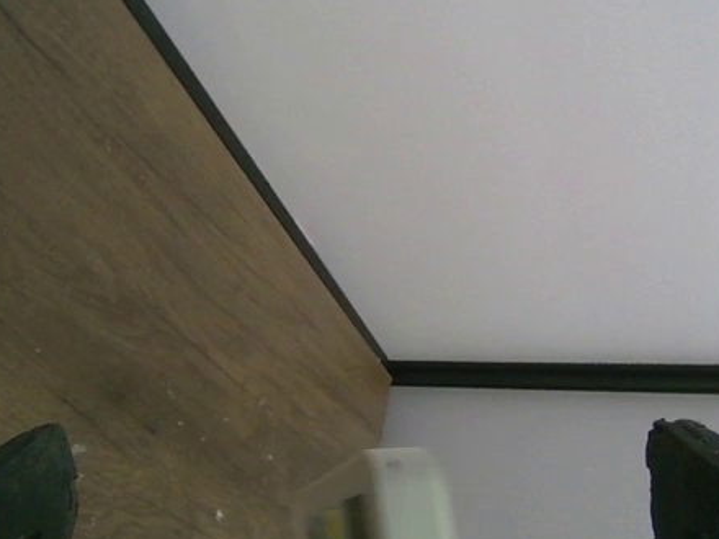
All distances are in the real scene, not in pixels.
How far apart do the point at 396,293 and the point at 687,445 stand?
2.369ft

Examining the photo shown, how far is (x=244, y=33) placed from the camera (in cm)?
50.7

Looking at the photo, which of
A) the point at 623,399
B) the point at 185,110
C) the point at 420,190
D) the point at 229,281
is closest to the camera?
the point at 185,110

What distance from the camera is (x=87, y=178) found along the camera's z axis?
417mm

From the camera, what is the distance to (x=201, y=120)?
1.757 feet

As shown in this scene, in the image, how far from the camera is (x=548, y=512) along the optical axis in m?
0.809

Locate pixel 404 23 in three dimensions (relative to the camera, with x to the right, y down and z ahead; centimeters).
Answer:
(3.4, -18.5, 47.2)

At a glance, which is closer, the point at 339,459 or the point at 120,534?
the point at 120,534

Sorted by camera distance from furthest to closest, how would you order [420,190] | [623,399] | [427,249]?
[623,399]
[427,249]
[420,190]

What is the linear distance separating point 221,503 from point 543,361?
0.511 meters

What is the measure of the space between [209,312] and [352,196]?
7.99 inches

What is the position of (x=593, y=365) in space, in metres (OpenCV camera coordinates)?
(0.312, 0.126, 0.863)

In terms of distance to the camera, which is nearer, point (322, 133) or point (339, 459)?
point (322, 133)

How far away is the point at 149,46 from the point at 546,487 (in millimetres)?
691

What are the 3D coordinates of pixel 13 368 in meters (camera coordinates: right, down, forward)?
(-0.196, 0.056, 0.364)

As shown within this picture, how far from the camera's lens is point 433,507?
129mm

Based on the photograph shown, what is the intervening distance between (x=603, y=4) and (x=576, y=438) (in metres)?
0.591

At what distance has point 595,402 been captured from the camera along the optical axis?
86.4cm

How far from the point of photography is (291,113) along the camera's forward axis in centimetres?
57.4

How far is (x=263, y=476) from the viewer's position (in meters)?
0.603

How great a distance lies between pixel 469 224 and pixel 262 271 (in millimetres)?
218

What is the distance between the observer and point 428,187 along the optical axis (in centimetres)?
62.5
